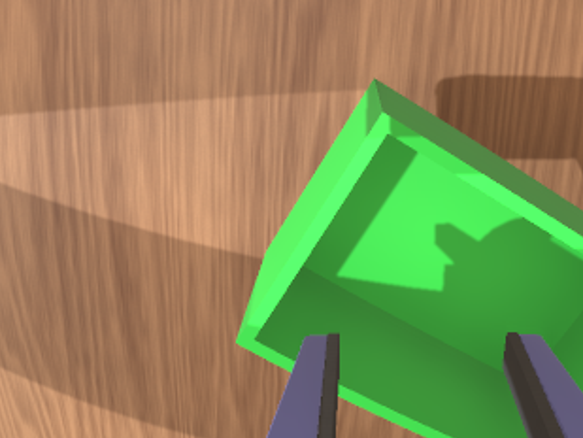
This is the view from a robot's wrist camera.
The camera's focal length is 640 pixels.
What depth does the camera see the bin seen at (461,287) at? Roughly 0.207m from the viewpoint.
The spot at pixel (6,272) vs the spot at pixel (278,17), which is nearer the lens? Closer: the spot at pixel (278,17)
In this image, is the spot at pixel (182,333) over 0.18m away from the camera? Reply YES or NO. YES
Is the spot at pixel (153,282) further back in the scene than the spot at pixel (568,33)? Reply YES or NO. YES
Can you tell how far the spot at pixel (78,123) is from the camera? The depth is 0.203m.
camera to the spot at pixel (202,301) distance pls The camera is 0.221m from the spot at pixel (202,301).
